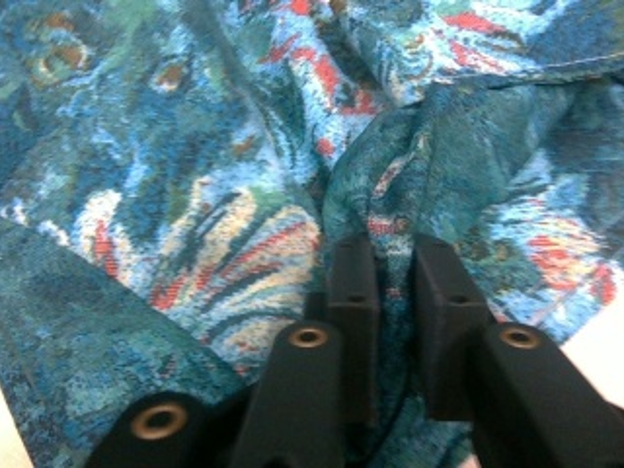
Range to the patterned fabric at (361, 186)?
Roughly 142 mm from the viewpoint.
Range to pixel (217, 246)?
Roughly 136 mm from the viewpoint.
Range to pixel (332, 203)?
Roughly 144 mm from the viewpoint.
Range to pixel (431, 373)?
Roughly 76 mm from the viewpoint.
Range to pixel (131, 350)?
Roughly 109 mm from the viewpoint.
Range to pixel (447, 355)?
Roughly 74 mm from the viewpoint.
